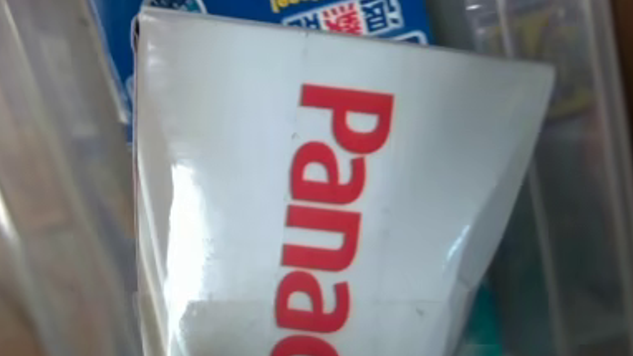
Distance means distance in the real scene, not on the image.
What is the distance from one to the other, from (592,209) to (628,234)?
2.0cm

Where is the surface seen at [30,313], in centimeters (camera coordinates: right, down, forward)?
(-12.0, 5.7, 21.3)

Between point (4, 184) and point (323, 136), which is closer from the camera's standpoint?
point (323, 136)

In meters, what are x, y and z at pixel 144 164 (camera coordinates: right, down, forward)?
(-0.021, -0.002, 0.063)

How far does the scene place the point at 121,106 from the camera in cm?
19.1

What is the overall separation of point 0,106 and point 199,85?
0.578 feet

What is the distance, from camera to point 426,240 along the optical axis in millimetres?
62

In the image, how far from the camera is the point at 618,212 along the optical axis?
22.8cm

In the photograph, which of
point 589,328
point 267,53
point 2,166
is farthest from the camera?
point 589,328

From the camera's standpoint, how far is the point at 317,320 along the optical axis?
63 millimetres

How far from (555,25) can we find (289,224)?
0.618ft

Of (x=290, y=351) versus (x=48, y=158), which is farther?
(x=48, y=158)

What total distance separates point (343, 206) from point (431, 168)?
11mm

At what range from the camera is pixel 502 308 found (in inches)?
9.05

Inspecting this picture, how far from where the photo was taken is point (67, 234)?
0.21 meters

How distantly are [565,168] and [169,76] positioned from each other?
199 mm

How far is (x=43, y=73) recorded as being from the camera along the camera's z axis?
0.20 metres

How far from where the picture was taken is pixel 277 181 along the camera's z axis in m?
0.06

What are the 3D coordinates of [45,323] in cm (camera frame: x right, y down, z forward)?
(-11.4, 6.1, 21.4)

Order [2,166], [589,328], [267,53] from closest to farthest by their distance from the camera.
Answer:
[267,53], [2,166], [589,328]

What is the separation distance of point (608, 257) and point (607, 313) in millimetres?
25

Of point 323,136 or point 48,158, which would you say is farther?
point 48,158

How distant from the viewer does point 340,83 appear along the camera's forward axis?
0.06m
